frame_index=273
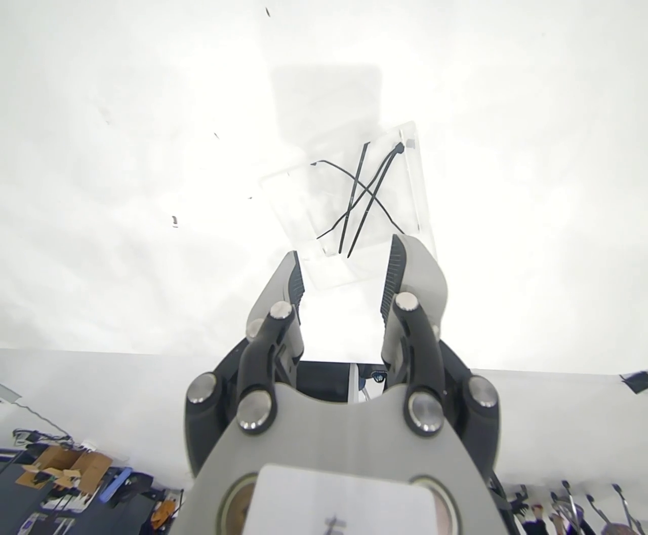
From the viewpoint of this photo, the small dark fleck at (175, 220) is 0.20 m away.
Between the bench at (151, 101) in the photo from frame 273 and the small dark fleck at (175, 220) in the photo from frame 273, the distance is 0.09 m.
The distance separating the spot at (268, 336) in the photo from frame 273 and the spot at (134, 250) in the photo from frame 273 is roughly 0.23 m.
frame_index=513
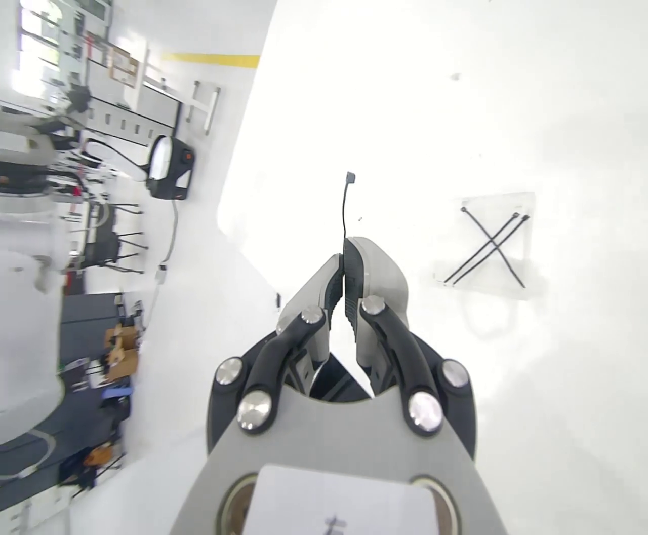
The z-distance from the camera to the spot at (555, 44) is 0.21 m.
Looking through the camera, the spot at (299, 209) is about 0.43 m away.
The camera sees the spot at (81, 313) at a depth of 3.19 m.
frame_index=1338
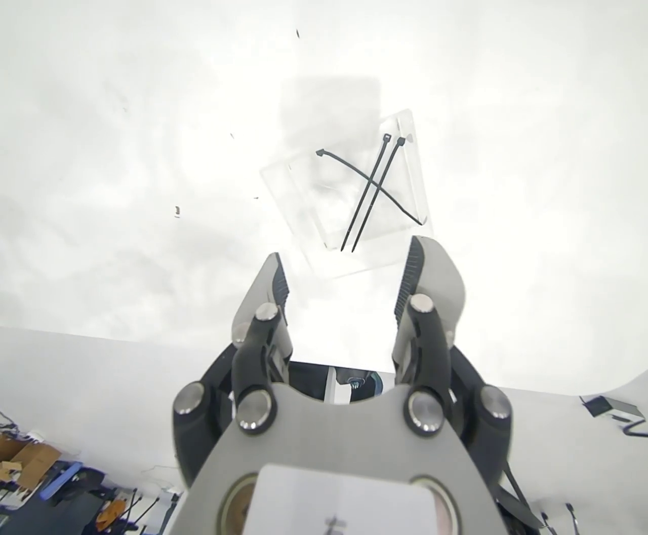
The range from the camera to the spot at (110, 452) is 2.64 m.
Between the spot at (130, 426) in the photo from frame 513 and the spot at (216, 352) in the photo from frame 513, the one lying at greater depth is the spot at (130, 426) in the photo from frame 513.
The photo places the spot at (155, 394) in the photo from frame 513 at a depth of 2.98 m.
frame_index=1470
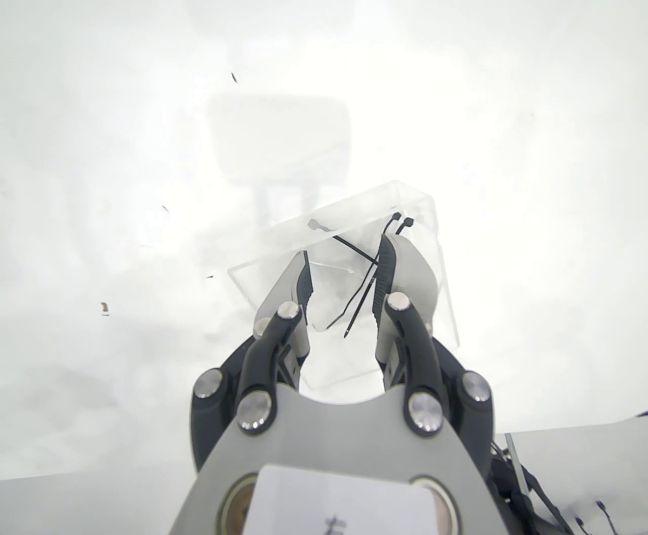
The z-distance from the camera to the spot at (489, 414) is 0.06 m.
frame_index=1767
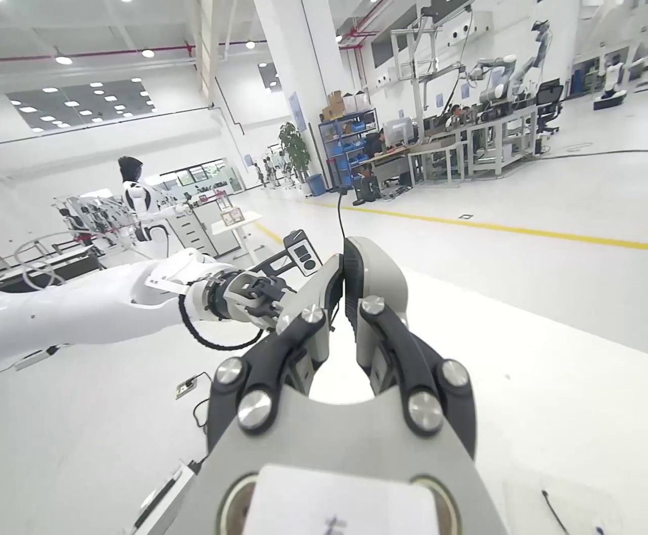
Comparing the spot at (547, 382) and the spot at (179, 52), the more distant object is the spot at (179, 52).
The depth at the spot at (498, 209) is 2.56 m.
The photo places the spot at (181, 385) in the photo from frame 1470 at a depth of 0.19 m.
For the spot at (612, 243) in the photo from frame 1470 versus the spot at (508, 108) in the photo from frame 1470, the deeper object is the spot at (612, 243) in the photo from frame 1470.
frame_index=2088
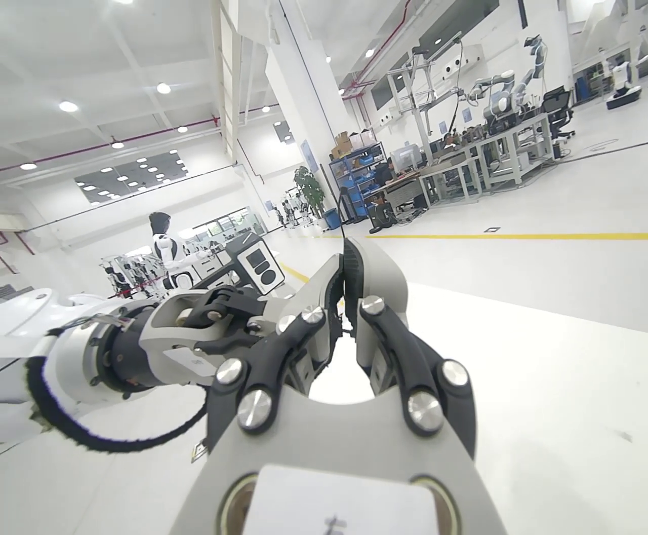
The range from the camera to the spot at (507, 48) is 4.93 m.
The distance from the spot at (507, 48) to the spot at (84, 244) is 10.91 m.
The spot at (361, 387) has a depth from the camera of 0.44 m.
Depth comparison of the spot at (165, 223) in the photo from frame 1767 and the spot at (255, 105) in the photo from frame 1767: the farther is the spot at (255, 105) in the photo from frame 1767.
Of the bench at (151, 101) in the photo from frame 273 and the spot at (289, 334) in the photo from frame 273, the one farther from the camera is the bench at (151, 101) in the photo from frame 273.
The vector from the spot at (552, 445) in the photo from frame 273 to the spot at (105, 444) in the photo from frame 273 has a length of 4.73 m.
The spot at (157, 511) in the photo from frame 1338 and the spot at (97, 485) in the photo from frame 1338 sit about 0.88 m from each other.
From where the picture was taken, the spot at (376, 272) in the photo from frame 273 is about 0.22 m away.
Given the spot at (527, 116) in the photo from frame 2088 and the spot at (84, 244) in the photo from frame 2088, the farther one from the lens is the spot at (84, 244) in the photo from frame 2088.
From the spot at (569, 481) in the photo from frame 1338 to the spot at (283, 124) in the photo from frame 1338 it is 3.67 m.
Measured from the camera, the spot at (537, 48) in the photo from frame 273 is 0.12 m away.
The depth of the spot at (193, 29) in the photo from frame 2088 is 4.43 m.
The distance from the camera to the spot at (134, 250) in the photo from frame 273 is 0.22 m.
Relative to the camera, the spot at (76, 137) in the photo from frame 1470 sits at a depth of 0.11 m.
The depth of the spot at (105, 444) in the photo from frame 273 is 2.67 m.
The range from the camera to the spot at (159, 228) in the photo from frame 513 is 3.21 m.
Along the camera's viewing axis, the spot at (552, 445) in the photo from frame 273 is 1.93 m out.
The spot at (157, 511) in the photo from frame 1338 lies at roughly 3.07 m from the camera.
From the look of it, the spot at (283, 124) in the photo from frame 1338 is 0.16 m from the camera.
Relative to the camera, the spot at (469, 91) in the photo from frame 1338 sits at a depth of 0.14 m.
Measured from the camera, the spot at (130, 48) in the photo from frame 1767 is 5.32 m away.
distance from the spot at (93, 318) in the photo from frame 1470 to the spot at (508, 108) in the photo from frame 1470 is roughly 0.29 m
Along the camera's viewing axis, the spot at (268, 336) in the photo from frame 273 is 0.08 m out.
